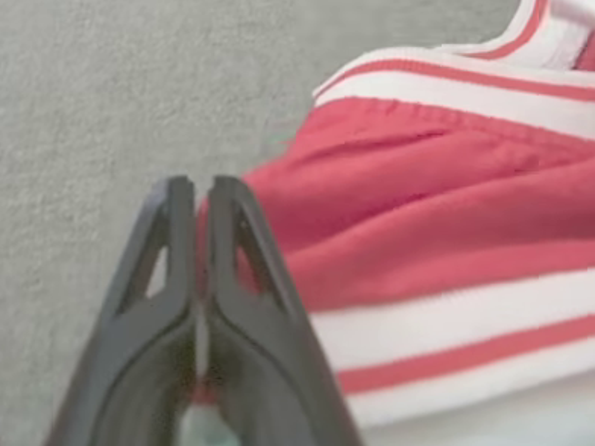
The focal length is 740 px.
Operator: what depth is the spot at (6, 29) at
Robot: Somewhere near 250 mm.
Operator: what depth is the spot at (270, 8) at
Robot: Somewhere near 249 mm.
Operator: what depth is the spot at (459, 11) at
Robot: Somewhere near 239 mm.
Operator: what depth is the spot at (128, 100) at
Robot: Somewhere near 209 mm.
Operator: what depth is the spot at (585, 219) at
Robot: Somewhere near 129 mm.
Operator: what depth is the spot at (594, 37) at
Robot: Somewhere near 167 mm.
